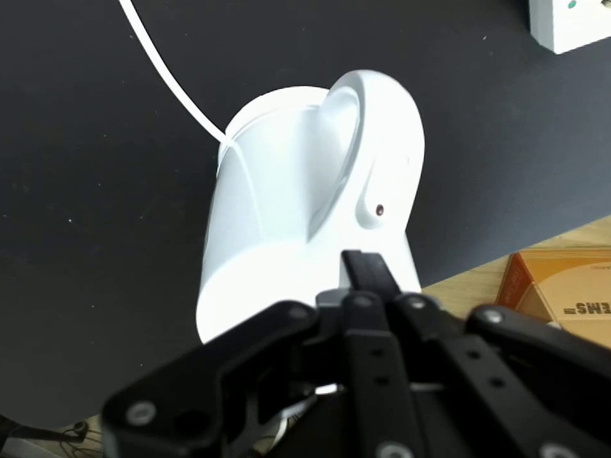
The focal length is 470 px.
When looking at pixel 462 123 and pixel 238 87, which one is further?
pixel 462 123

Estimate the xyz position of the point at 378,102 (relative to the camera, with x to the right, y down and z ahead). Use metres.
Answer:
(0.033, -0.058, 0.218)

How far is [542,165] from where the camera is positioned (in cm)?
39.9

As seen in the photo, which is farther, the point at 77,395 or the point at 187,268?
the point at 77,395

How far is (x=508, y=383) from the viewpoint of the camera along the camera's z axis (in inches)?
3.60

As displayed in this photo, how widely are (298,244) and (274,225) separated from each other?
21mm

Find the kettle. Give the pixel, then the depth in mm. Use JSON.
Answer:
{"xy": [277, 191], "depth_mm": 251}

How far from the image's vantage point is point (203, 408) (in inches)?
3.44

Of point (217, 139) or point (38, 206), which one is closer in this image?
point (217, 139)

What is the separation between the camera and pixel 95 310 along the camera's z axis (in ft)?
1.63

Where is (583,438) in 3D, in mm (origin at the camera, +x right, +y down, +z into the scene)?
(43, 33, 76)

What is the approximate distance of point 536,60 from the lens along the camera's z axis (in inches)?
13.55

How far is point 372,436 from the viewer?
0.239ft

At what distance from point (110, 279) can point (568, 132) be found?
43.5cm

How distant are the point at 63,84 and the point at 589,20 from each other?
35.6cm

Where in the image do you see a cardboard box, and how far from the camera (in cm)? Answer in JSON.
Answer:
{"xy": [601, 299], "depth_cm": 129.3}

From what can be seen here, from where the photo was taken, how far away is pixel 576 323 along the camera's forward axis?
123.1 cm

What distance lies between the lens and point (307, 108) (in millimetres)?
326

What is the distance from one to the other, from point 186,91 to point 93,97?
0.235ft
